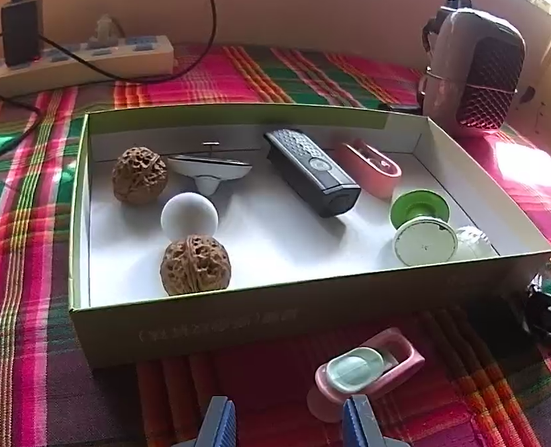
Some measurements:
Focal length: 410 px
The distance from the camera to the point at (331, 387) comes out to 124 millimetres.
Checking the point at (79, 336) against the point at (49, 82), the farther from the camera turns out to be the point at (49, 82).
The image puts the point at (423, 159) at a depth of 301 millimetres.
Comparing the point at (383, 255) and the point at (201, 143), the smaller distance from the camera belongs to the point at (383, 255).
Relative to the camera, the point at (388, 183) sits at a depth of 247 millimetres.
